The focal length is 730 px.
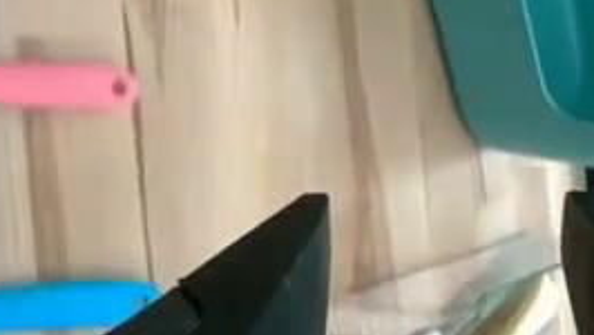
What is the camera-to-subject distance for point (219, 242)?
33.9 centimetres

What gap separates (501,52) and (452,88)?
57mm

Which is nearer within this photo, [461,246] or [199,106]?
[199,106]

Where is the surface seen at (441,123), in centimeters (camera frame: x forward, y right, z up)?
(43.3, 8.8, 2.6)

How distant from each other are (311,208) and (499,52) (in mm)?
317

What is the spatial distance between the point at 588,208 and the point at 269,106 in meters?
0.268

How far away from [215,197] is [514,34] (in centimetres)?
17.8

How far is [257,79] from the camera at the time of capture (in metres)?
0.351

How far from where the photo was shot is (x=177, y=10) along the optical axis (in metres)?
0.323

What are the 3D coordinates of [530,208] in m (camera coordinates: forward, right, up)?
(0.492, 0.162, -0.029)

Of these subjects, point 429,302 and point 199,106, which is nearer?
point 199,106

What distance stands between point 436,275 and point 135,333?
37.9cm

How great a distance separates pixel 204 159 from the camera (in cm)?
33.3

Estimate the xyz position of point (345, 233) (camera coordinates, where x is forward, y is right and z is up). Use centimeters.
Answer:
(38.5, 2.6, -3.4)

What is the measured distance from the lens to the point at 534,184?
497 millimetres

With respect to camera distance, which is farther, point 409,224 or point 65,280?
point 409,224

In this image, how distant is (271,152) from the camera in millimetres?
356

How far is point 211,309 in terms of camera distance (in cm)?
7.2

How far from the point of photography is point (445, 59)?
43.6 centimetres

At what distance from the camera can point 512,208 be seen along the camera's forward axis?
0.479 m

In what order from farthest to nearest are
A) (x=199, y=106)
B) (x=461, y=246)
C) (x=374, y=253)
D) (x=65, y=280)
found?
1. (x=461, y=246)
2. (x=374, y=253)
3. (x=199, y=106)
4. (x=65, y=280)

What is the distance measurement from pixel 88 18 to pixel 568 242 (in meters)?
0.244

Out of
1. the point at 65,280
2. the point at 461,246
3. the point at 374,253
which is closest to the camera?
the point at 65,280
